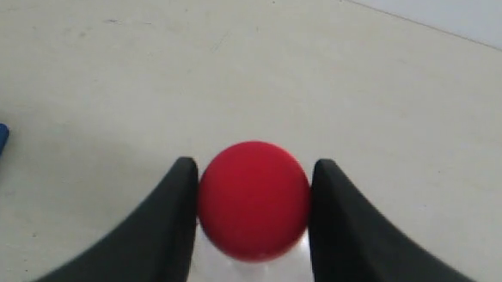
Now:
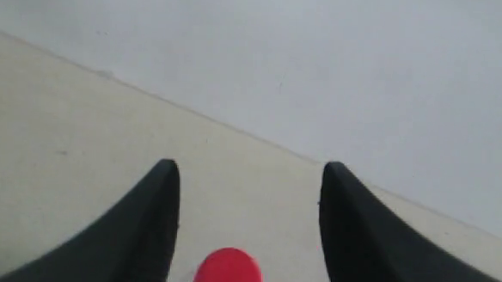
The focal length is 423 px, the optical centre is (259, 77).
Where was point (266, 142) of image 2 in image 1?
[345, 0]
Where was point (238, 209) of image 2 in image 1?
[316, 78]
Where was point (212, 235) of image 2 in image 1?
[289, 107]
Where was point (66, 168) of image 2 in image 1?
[117, 40]
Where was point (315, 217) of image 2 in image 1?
[410, 83]
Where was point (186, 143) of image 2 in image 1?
[249, 6]
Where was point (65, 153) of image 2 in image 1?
[114, 23]
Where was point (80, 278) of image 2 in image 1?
on the gripper
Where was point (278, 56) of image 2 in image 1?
out of view
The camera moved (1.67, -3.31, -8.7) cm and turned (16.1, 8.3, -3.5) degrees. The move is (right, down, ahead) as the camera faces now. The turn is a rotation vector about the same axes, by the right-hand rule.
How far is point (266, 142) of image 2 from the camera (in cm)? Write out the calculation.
In image 1: (345, 0)
Lens distortion: small
Without the rotation = (345, 0) rotated by (-16.1, -8.3, 3.5) degrees = (283, 124)
Shift in y = 124 − 142 = -18 px
Pixels from centre = 124 − 77 = 47 px
Depth = (focal length × move down − pixels from centre × move ahead) ÷ shift = (423 × (-3.31) − 47 × (-8.7)) ÷ (-18) = (-1400.13 − (-408.9)) ÷ (-18) = -991.23 ÷ (-18) = 55.1 cm
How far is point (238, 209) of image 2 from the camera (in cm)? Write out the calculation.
In image 1: (316, 78)
Lens distortion: small
Without the rotation = (316, 78) rotated by (-16.1, -8.3, 3.5) degrees = (251, 201)
Shift in x = 251 − 238 = 13 px
Pixels from centre = 251 − 259 = -8 px
Depth = (focal length × move right − pixels from centre × move ahead) ÷ shift = (423 × 1.67 − (-8) × (-8.7)) ÷ 13 = (706.41 − 69.6) ÷ 13 = 636.81 ÷ 13 = 49.0 cm
